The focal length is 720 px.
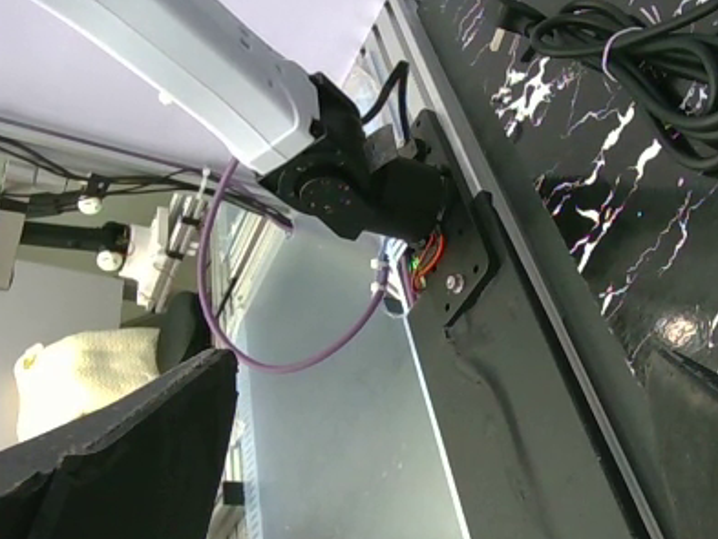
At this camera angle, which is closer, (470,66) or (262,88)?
(262,88)

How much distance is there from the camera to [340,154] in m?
0.48

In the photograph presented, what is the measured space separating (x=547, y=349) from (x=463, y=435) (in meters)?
0.10

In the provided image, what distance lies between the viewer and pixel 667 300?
0.35 metres

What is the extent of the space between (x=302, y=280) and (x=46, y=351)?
69.89 inches

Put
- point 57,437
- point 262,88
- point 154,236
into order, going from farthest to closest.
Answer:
point 154,236 → point 262,88 → point 57,437

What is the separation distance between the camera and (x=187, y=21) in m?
0.40

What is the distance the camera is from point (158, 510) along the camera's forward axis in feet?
0.37

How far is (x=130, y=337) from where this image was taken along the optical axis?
2398 millimetres

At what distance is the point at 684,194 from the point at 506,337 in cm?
15.2

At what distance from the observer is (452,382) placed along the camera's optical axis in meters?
0.50

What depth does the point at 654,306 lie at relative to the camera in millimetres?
354

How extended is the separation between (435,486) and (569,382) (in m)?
0.15

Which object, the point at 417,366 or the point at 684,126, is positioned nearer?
the point at 684,126

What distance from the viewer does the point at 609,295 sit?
0.39 metres

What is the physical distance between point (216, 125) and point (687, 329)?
0.30 m

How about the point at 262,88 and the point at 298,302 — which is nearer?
the point at 262,88

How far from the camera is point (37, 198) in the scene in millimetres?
867

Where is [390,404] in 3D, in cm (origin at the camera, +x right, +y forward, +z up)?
(2.6, 57.9, -10.9)

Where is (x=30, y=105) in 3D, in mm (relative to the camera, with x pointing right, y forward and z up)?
(-338, 784, 170)

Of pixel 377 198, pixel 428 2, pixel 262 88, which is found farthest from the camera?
pixel 428 2

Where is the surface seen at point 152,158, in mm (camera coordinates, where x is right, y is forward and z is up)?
(-233, 850, 127)
